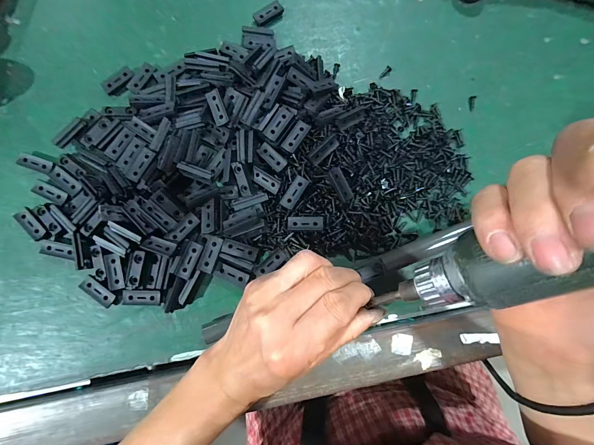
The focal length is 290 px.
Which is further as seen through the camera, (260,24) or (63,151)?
(260,24)

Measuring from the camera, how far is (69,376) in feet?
0.89

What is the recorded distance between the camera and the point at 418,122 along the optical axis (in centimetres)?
33.2

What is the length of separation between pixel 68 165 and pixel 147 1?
0.21 m

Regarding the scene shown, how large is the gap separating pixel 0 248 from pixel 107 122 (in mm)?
162

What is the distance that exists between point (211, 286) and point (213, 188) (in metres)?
0.10

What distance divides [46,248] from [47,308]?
57 mm

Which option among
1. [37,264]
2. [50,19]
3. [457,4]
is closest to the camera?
[37,264]

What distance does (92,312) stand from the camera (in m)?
0.28

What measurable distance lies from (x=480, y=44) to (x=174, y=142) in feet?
1.24

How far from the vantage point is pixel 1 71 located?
313 mm

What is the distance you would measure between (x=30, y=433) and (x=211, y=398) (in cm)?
18.6

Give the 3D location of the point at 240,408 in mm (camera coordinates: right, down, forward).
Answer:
(-40, 131, 206)

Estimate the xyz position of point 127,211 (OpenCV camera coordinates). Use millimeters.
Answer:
(-160, -11, 278)

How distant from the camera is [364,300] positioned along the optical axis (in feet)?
0.63

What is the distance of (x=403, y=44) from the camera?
34.7 centimetres

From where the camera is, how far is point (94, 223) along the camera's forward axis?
0.28m

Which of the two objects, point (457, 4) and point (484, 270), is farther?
point (457, 4)

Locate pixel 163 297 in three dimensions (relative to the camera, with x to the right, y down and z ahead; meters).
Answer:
(-0.127, 0.071, 0.279)

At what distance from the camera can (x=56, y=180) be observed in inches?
11.48

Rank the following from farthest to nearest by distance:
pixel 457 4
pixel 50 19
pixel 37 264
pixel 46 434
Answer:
pixel 457 4, pixel 50 19, pixel 37 264, pixel 46 434

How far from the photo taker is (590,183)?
0.335 ft

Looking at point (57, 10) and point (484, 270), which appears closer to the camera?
point (484, 270)
